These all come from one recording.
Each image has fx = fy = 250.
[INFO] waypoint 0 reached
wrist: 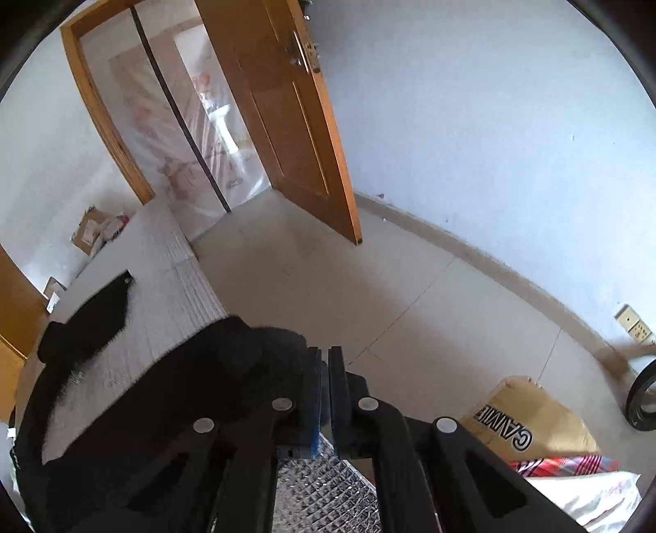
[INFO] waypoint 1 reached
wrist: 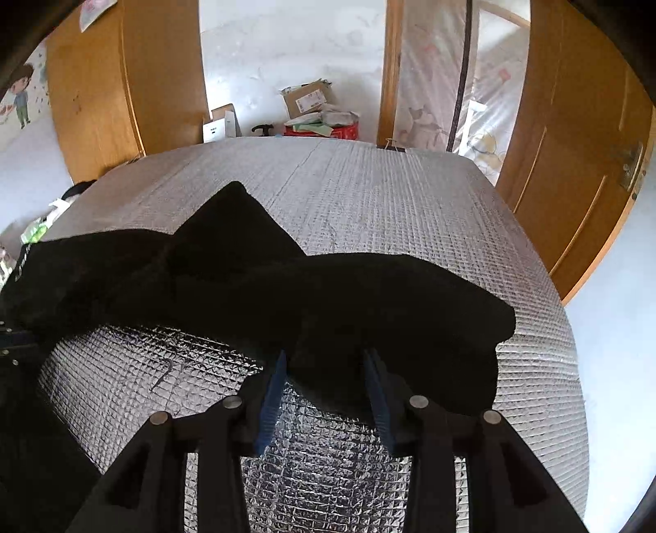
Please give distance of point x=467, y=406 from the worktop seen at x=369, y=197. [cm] About 21.6 centimeters.
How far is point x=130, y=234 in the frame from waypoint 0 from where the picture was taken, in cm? Looks like 41.4 centimeters.
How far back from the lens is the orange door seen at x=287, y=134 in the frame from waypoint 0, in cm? Estimated at 107.9 centimeters.
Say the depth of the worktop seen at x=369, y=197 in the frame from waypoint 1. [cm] It's about 25.2 centimeters away.
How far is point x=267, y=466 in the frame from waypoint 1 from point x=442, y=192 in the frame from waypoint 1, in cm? About 32.0 centimeters, straight-line.
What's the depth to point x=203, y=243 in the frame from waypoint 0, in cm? That's 165.4 centimeters.
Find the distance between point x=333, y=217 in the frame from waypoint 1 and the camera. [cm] Maybe 22.5 centimeters.
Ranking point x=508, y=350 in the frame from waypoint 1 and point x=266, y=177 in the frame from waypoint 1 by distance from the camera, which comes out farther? Point x=266, y=177 in the frame from waypoint 1, by depth.
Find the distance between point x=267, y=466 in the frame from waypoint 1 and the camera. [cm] Estimated at 9.8 centimeters.
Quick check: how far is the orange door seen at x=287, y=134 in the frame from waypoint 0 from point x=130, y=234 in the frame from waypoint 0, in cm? Around 95.4 centimeters, point to point.
